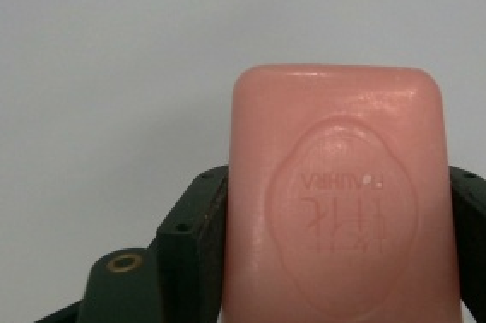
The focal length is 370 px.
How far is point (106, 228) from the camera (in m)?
0.164
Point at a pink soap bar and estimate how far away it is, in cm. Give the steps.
Location: (343, 296)
Endpoints: (228, 220), (450, 220)
Span in the image = 450 − 228 = 222 px
Real span ≈ 4.9 cm
Depth = focal length × real span ÷ span in the image = 370 × 4.9 ÷ 222 = 8.2 cm
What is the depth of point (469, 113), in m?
0.197
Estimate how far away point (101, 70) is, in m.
0.190
